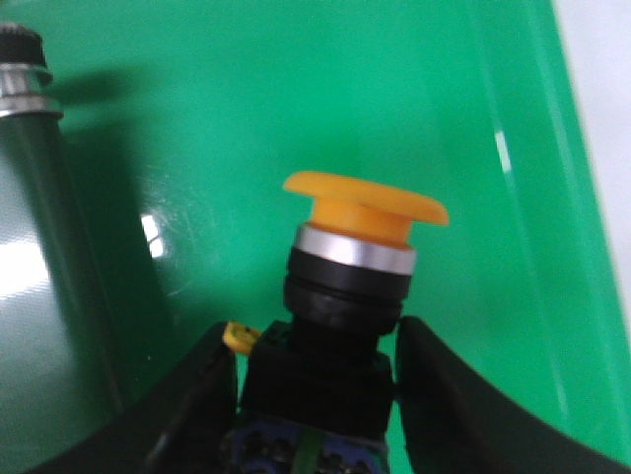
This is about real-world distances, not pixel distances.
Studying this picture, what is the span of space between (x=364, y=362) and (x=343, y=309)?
0.43 inches

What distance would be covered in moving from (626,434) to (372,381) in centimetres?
18.2

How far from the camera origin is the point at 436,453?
0.064 meters

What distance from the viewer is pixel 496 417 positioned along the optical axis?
0.243 feet

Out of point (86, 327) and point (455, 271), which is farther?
point (455, 271)

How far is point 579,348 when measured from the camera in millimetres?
217

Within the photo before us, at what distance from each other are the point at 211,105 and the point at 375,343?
14.2 centimetres

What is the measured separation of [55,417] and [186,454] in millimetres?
105

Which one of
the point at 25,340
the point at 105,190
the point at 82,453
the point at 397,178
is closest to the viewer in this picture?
the point at 82,453

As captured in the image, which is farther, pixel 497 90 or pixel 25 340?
pixel 497 90

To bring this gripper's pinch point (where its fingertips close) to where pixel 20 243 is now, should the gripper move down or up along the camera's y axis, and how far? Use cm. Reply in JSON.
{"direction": "up", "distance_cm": 2.7}

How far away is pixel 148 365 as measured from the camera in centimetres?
20.1

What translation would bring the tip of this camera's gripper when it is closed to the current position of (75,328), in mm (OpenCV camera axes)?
(-75, -1, 32)

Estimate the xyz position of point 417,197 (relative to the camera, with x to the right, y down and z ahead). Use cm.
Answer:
(2.2, -0.6, 10.1)

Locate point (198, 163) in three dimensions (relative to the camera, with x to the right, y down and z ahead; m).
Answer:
(-0.048, -0.026, 0.206)

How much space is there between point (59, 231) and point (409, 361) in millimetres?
111

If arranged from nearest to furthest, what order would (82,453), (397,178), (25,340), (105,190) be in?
(82,453)
(25,340)
(105,190)
(397,178)

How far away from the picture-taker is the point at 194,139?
206 mm

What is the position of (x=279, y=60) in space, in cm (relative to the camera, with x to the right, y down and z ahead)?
(-1.4, -7.2, 21.4)

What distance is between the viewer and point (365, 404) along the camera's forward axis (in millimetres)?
93

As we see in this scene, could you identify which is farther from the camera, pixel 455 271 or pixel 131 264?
pixel 455 271

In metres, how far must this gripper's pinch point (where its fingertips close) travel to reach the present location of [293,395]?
0.022

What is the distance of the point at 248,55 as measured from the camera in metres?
0.211

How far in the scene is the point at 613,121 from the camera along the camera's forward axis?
232 mm

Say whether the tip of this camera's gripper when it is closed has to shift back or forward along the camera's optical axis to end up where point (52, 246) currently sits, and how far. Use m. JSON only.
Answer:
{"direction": "forward", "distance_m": 0.032}

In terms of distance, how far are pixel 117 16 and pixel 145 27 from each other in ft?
0.037

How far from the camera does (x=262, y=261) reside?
0.692 feet
